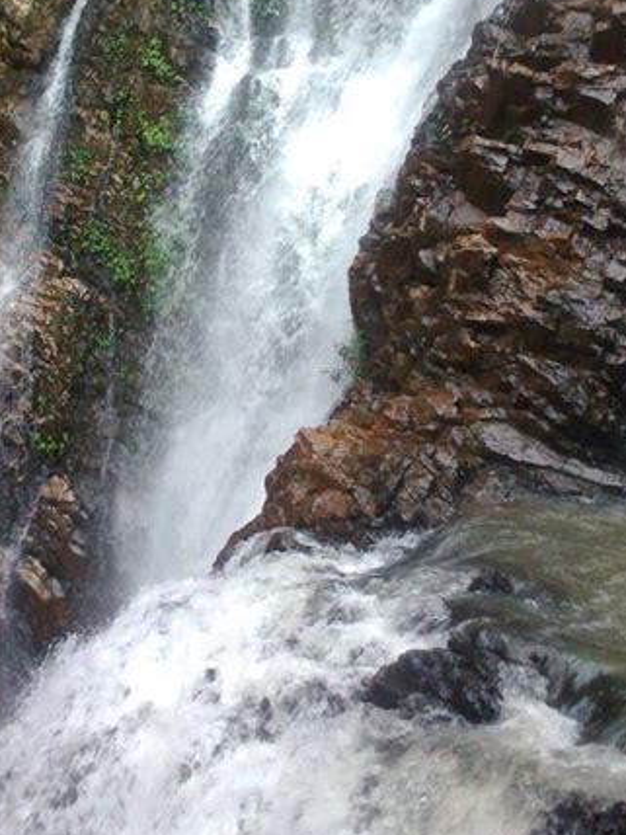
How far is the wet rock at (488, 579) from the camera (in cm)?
566.8
